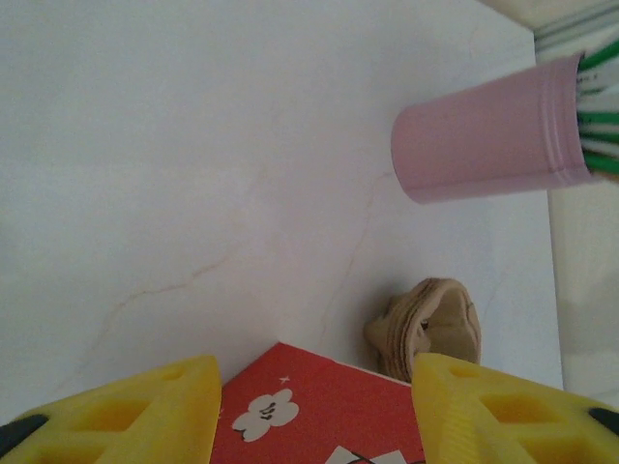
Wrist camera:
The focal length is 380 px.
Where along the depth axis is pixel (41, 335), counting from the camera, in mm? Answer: I'd estimate 187 mm.
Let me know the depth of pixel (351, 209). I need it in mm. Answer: That's 336 mm.
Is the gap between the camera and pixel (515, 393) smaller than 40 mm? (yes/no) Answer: No.
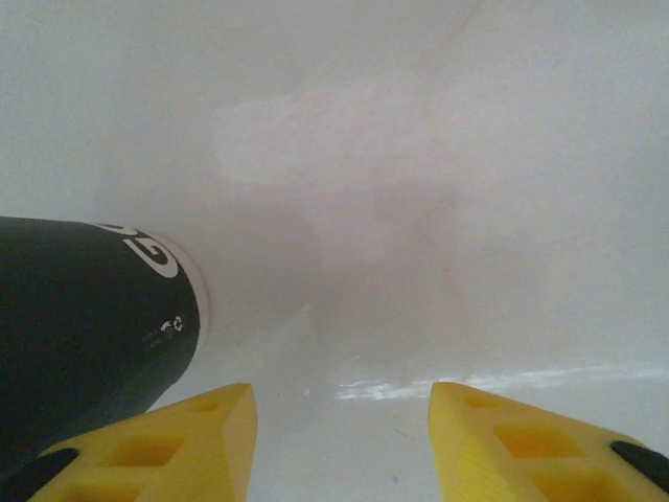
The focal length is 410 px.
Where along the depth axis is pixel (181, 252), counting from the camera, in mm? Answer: I'd estimate 153 mm.
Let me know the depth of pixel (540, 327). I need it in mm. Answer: That's 136 mm.
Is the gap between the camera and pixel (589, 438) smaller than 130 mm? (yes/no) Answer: Yes.
